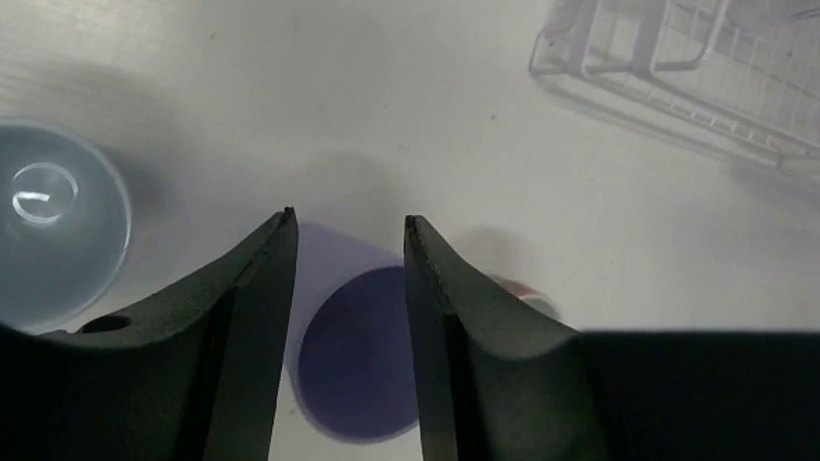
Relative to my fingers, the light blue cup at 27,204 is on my left.
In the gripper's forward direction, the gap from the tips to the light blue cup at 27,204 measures 8 centimetres.
